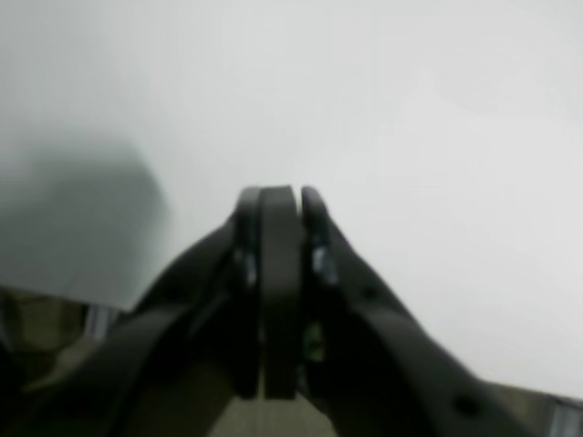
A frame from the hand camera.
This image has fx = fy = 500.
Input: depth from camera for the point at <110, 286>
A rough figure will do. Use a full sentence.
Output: Along the camera's viewing axis, the point at <110, 286> is 22 cm out.
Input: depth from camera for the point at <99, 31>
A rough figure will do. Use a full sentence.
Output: Along the camera's viewing axis, the point at <99, 31> is 21 cm out.
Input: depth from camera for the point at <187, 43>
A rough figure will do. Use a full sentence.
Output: Along the camera's viewing axis, the point at <187, 43> is 21 cm out.
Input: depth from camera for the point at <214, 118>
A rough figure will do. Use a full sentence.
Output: Along the camera's viewing axis, the point at <214, 118> is 21 cm out.
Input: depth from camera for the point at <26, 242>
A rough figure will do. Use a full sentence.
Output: Along the camera's viewing axis, the point at <26, 242> is 22 cm out.
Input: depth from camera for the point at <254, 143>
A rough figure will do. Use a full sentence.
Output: Along the camera's viewing axis, the point at <254, 143> is 21 cm out.
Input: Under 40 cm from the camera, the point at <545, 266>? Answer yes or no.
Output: Yes.
